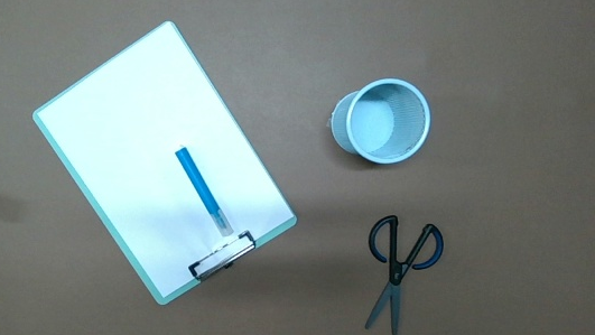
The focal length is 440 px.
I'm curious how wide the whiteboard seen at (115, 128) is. Maybe 0.221 m.
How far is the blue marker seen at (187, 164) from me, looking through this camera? 0.556 m or so.
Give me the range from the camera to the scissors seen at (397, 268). Somewhere near 0.576 m.
